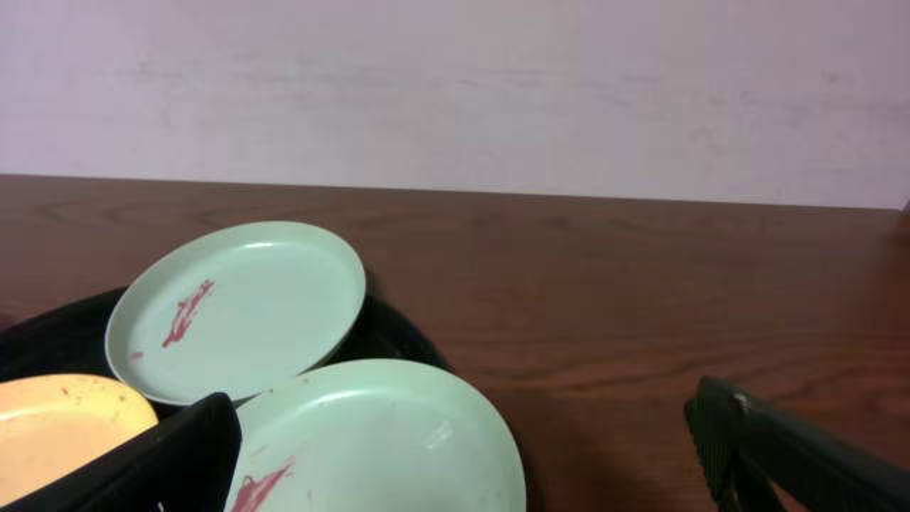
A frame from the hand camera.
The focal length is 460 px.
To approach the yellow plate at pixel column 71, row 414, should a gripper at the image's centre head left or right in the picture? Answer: left
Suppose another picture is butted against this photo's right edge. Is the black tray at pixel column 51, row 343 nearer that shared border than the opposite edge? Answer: no
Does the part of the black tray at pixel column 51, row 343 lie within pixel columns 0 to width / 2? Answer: yes
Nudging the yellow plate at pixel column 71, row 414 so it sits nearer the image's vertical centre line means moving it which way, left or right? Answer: right
